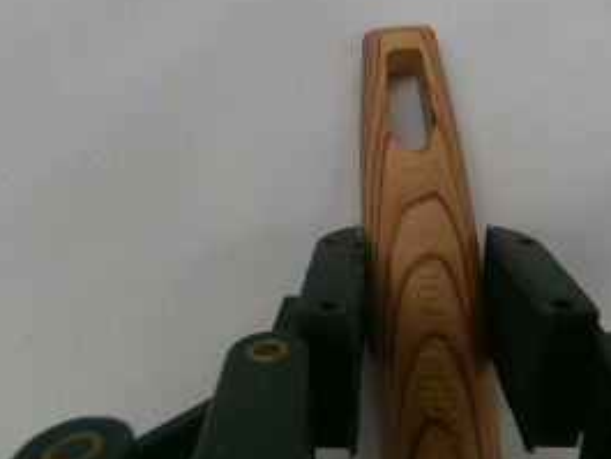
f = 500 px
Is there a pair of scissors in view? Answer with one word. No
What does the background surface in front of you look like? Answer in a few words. A plain, pale grey surface
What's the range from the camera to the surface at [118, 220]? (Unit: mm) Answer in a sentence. The surface at [118, 220] appears at a camera distance of 119 mm.
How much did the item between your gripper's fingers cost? I can't tell its price from this photo.
